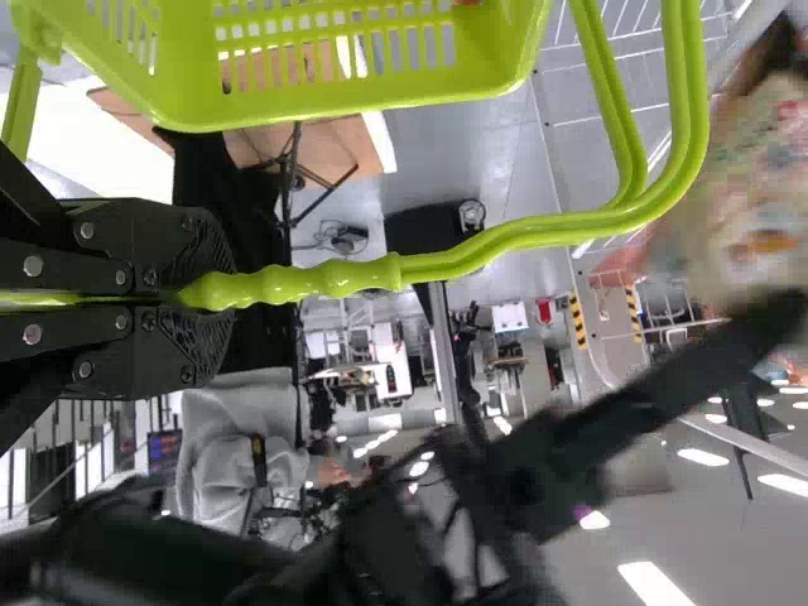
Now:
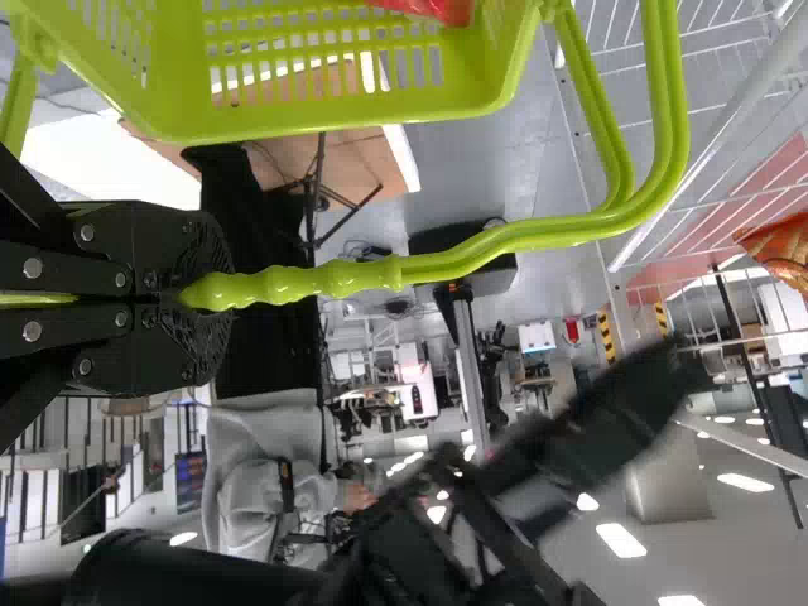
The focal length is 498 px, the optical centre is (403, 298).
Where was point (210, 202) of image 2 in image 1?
[186, 181]
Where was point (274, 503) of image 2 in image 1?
[247, 478]
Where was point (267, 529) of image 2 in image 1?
[239, 503]
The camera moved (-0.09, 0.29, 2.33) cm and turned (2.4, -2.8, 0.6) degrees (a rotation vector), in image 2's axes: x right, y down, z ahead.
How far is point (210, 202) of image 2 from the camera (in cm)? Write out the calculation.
Match in image 1: (186, 181)
Lens distortion: small
With the camera's turn undone = (186, 181) rotated by (-2.4, 2.8, -0.6) degrees = (215, 207)
Disparity in x = 215 - 210 = 5 px, too small to triangulate
Depth ≈ 159.6 cm
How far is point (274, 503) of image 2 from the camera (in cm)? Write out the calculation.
Match in image 1: (247, 478)
Lens distortion: small
With the camera's turn undone = (247, 478) rotated by (-2.4, 2.8, -0.6) degrees = (273, 501)
Disparity in y = 501 - 503 = -2 px, too small to triangulate
Depth ≈ 137.2 cm
